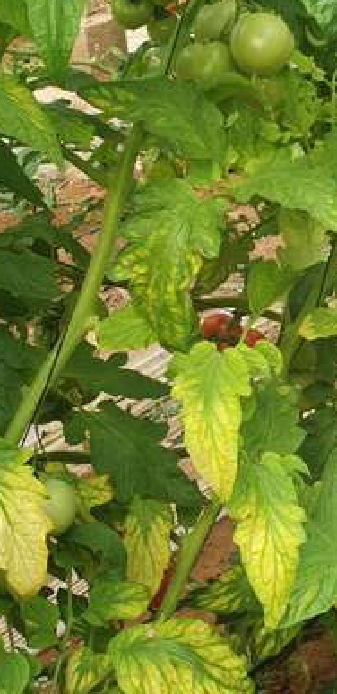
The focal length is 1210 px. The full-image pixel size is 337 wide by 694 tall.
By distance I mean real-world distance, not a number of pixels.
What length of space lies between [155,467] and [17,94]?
1.53 ft

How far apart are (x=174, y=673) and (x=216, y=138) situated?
0.43 metres

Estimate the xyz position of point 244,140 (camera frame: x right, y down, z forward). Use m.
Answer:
(0.06, -0.17, 1.00)

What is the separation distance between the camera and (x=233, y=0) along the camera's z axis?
102 cm

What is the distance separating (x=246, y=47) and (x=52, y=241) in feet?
1.55

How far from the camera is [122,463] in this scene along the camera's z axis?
1195mm

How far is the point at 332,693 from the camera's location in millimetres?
1685

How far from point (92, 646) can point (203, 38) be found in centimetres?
56

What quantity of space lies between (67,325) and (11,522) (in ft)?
1.03

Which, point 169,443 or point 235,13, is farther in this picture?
point 169,443

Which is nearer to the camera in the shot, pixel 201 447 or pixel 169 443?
pixel 201 447

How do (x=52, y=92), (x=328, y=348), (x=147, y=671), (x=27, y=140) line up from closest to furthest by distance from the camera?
(x=27, y=140) < (x=147, y=671) < (x=328, y=348) < (x=52, y=92)

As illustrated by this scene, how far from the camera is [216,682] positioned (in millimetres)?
1025

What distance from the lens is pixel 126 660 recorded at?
1005mm

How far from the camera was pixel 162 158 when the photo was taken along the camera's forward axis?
1.18 meters

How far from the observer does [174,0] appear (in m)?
1.23

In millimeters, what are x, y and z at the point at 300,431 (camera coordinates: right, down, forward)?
(115, 73, 1063)

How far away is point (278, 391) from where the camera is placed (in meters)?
1.13

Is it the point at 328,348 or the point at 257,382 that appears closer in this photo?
the point at 257,382

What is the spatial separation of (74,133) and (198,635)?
444 millimetres

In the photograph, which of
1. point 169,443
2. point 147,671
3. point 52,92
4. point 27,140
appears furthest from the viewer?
point 52,92

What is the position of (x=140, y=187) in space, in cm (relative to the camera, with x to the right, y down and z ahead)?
(-2, -13, 101)

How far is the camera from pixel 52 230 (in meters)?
1.32
